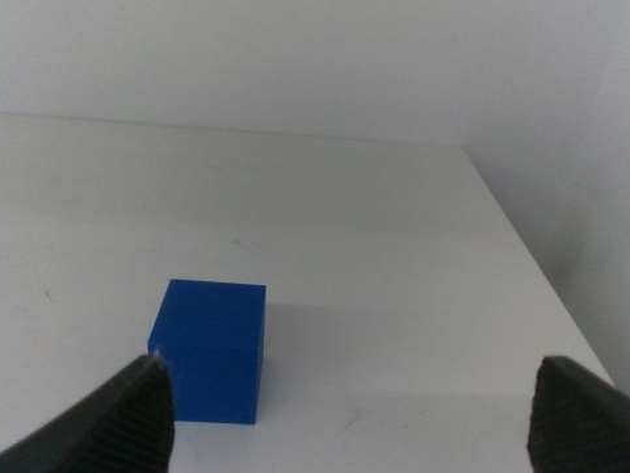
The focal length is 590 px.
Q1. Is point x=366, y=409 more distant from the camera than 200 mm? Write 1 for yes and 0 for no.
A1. 1

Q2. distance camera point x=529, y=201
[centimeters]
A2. 70.6 cm

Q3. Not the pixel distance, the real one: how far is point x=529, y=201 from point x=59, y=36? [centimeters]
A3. 54.4 cm

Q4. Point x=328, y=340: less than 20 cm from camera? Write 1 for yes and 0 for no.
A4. 0

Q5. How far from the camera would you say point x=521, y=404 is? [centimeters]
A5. 32.5 cm

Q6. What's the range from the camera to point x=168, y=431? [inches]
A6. 4.5 in

